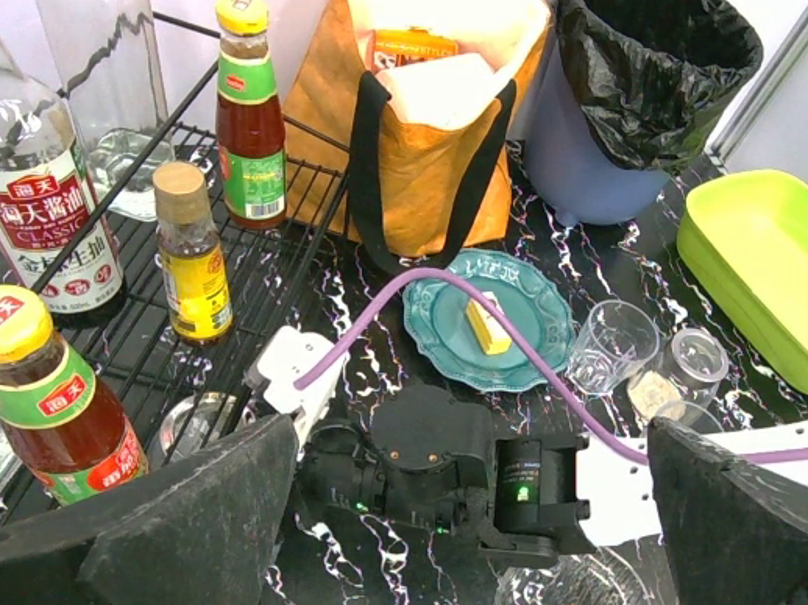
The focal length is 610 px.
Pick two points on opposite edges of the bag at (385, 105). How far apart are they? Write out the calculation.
Physical size ≈ 22.9 cm
Edges: (294, 86), (506, 131)
Size in pixels = √((506 − 294)² + (131 − 86)²) = 217 px
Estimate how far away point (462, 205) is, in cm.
67.1
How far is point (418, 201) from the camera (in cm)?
66.2
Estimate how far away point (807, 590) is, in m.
0.078
